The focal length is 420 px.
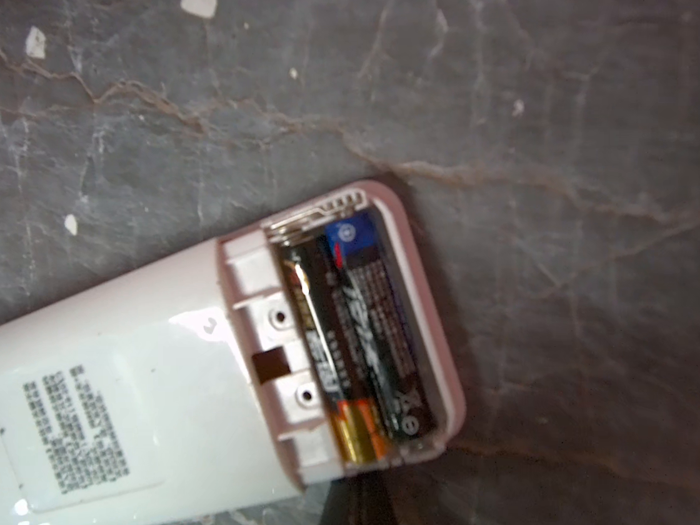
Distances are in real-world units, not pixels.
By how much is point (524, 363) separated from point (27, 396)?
0.112 metres

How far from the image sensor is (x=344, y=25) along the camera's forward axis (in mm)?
87

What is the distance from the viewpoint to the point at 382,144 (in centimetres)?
8.8

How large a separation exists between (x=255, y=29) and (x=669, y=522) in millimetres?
128

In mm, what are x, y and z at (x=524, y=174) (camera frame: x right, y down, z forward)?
(34, -16, 82)

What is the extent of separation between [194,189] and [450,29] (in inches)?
2.59

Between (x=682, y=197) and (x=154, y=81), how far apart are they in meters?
0.113

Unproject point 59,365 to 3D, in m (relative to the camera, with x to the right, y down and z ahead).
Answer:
(-0.065, 0.021, 0.095)

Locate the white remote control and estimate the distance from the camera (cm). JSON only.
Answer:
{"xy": [121, 399], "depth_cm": 9.2}

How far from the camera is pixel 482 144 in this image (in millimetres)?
83

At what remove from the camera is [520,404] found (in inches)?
3.47

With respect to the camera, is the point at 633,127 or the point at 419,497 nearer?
the point at 633,127

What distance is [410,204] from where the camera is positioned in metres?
0.088

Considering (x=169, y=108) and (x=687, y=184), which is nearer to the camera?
(x=687, y=184)

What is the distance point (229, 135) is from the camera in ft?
0.317

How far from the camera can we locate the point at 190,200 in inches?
3.99

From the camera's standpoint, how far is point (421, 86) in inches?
3.33
